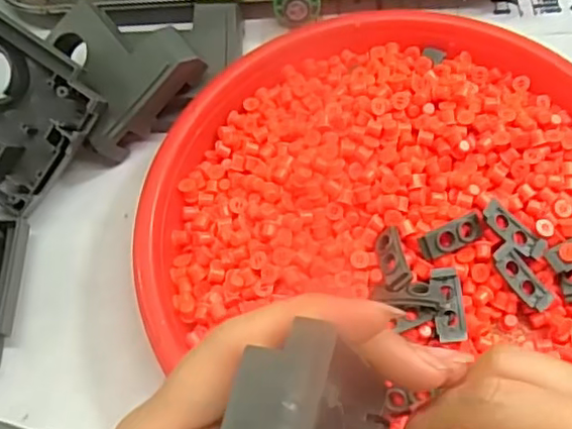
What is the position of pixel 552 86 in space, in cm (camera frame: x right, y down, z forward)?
(14.4, -6.9, 32.8)

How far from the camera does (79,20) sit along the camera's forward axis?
1.128 ft

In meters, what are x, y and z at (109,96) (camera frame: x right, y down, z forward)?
(-0.095, -0.064, 0.339)

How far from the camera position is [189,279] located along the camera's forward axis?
299 millimetres

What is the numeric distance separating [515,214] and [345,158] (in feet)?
0.288

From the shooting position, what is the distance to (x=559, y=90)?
32.6 centimetres

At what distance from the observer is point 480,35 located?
0.340 m

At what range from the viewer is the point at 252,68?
339 millimetres

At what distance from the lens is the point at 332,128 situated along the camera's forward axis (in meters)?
0.319

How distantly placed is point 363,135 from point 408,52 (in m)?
0.070

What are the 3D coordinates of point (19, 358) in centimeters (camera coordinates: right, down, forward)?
(-13.5, 7.4, 31.4)

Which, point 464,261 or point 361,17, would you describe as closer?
point 464,261

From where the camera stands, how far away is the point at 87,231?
1.111ft

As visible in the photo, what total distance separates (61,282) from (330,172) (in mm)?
153

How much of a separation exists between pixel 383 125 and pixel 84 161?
0.172m

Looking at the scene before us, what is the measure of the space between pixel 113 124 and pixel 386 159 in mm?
148

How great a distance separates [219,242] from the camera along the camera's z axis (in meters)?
0.302

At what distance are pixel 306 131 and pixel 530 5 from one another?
177 mm

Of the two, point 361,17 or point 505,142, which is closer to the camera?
point 505,142

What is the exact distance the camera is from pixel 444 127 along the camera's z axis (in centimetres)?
31.1
